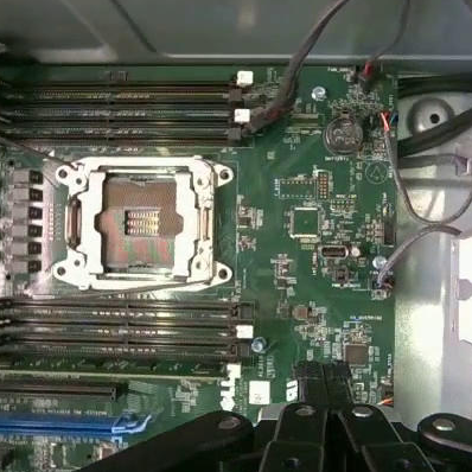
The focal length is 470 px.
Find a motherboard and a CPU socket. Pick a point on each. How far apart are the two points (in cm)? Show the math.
Motherboard: at (129, 262), depth ≈ 26.4 cm
CPU socket: at (140, 217), depth ≈ 26.5 cm
Difference across the image ≈ 2.6 cm
Depth difference = 26.5 − 26.4 = 0.1 cm
Total distance = √(difference across the image² + depth difference²) = √(2.6² + 0.1²) = 2.6 cm
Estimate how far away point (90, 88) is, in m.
0.265
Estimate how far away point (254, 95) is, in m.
0.263
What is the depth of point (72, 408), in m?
0.268
